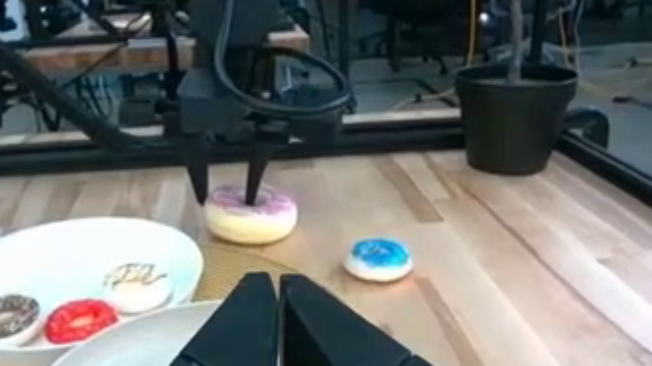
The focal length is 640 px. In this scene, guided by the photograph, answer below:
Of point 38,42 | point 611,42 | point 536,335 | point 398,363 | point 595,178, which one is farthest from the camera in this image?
point 611,42

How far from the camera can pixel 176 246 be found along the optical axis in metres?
0.488

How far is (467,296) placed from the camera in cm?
46.8

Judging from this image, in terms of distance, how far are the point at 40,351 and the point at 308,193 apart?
0.355 metres

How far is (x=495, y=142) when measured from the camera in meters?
0.695

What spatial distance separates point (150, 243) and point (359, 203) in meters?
0.218

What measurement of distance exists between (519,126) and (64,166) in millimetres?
507

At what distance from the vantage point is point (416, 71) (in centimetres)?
464.3

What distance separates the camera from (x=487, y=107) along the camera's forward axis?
684 millimetres

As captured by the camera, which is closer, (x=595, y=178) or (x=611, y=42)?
(x=595, y=178)

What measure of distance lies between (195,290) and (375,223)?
189 millimetres

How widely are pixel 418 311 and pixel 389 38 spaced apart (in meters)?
4.260

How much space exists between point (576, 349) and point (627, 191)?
0.966 feet

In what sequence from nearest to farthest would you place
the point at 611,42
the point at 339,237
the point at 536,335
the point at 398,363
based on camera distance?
the point at 398,363
the point at 536,335
the point at 339,237
the point at 611,42

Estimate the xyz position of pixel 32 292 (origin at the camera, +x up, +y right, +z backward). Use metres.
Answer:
(-0.079, -0.212, -0.436)

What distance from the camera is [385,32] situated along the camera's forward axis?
4544mm

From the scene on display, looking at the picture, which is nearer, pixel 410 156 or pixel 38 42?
pixel 410 156

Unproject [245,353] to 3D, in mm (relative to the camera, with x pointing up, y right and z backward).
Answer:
(-20, -10, -74)

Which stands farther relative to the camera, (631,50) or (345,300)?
(631,50)

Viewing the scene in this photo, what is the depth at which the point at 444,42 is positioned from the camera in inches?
179.88

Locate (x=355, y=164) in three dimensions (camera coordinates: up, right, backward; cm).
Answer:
(2.1, 3.1, -74.9)

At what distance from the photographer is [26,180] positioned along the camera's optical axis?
2.326 ft

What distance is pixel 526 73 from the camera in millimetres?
756
